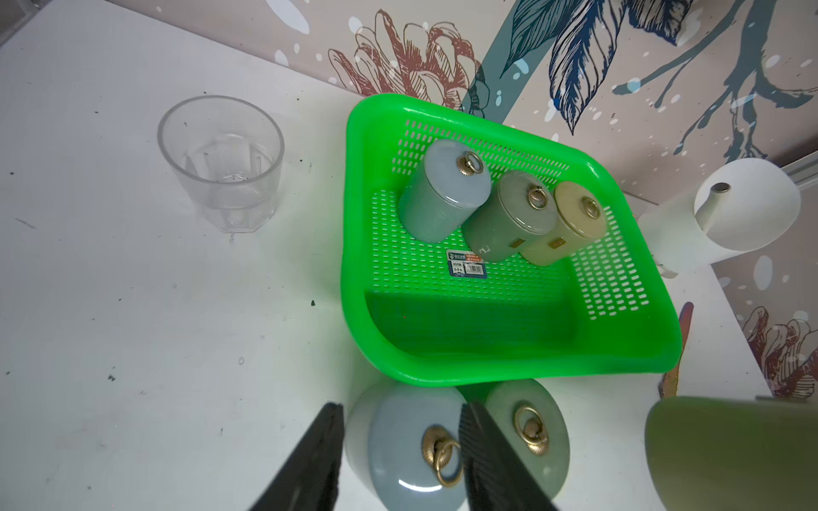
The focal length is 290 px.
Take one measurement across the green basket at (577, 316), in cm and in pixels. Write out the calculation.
Actual span ≈ 25.9 cm
Edge pixels: (499, 124), (515, 379)
Apparent span = sqrt((515 - 499)^2 + (379 - 124)^2) = 256 px
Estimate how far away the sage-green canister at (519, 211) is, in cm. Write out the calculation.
Actual span ≈ 10.4 cm
Edge pixels: (483, 258), (542, 183)
Apparent span = sqrt((542 - 483)^2 + (258 - 183)^2) = 95 px
Distance = focal length * actual span / apparent span = 290 * 10.4 / 95 = 31.7 cm
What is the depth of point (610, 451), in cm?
33.2
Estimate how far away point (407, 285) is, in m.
0.317
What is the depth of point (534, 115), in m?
0.488
